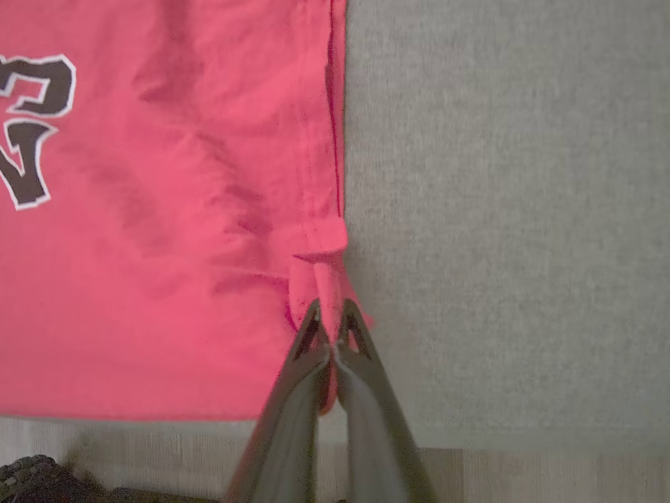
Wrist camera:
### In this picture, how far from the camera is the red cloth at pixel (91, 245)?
approx. 173 mm

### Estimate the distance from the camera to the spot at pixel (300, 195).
approx. 166 mm

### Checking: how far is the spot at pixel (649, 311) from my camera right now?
approx. 150 mm

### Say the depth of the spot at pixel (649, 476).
approx. 486 mm

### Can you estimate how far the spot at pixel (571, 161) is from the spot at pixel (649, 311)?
approx. 76 mm

